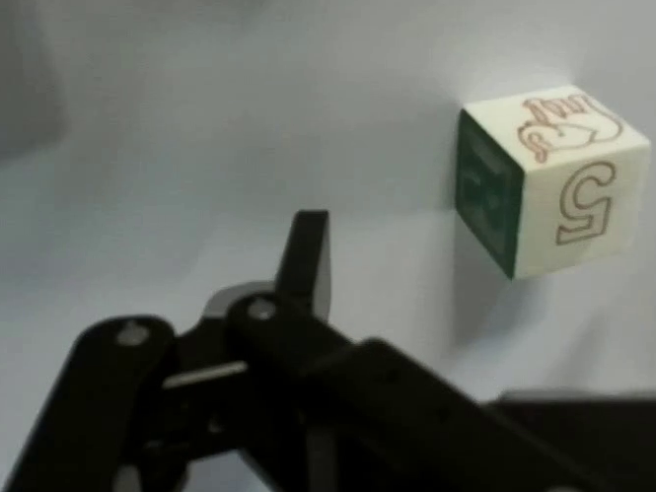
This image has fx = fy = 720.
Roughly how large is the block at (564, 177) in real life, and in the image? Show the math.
Real span ≈ 4.5 cm
Edges: (456, 198), (648, 162)
Span in the image = √((648 − 456)² + (198 − 162)²) = 195 px
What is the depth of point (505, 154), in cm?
14.9
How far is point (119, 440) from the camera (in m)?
0.087
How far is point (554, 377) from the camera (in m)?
0.228
